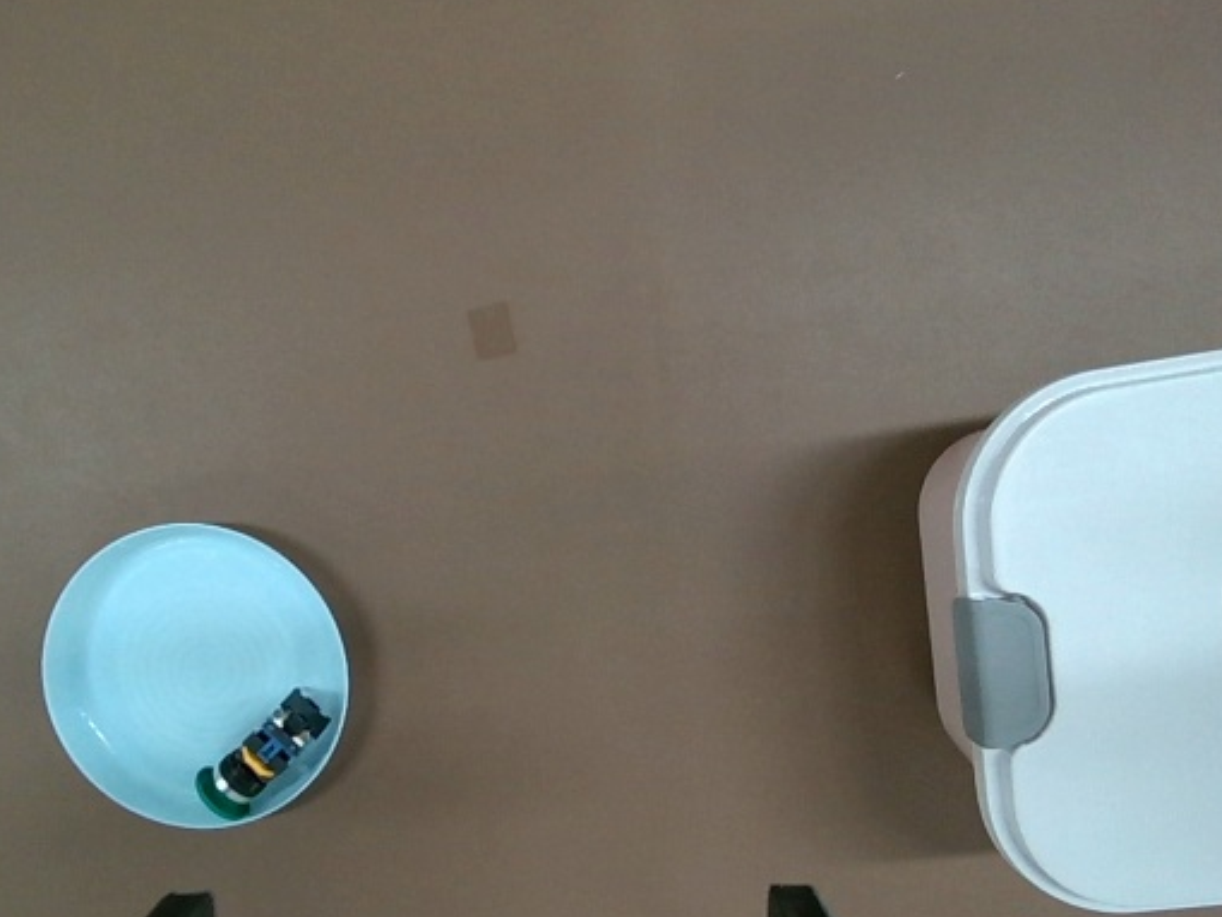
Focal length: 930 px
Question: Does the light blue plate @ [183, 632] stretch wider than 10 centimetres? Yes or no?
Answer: Yes.

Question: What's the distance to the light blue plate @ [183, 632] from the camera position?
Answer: 56.4 centimetres.

